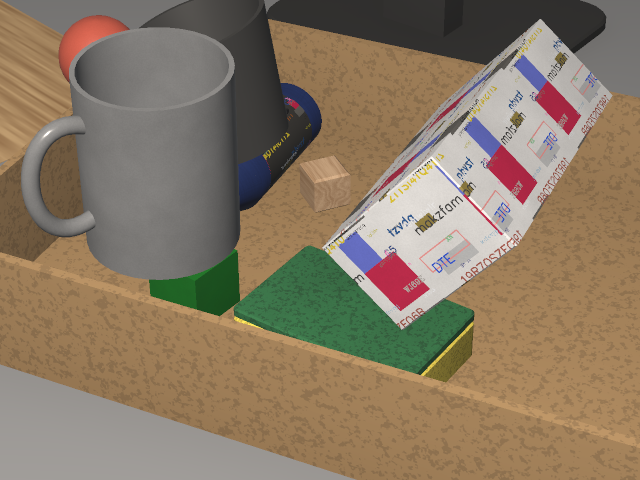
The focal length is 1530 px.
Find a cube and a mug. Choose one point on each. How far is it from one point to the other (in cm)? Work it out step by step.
Cube: at (325, 183), depth ≈ 94.3 cm
Mug: at (149, 155), depth ≈ 79.0 cm
Offset in the image plane ≈ 9.2 cm
Depth offset = 94.3 - 79.0 = 15.3 cm
Total distance = √(offset in the image plane² + depth offset²) = √(9.2² + 15.3²) = 17.9 cm
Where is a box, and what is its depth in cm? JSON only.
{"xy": [470, 177], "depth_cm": 75.6}
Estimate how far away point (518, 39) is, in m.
0.881
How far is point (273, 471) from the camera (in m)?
0.771
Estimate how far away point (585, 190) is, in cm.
97.0
